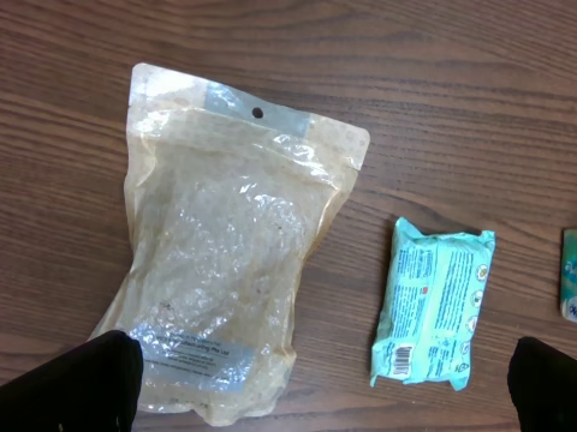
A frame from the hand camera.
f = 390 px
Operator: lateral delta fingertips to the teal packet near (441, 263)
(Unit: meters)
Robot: 0.087 right
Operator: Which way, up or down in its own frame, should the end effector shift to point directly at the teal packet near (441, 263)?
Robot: down
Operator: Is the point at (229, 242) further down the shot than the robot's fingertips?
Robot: no
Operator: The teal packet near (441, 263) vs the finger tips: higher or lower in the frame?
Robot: higher
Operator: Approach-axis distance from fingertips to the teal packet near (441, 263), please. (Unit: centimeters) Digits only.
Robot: 16.6
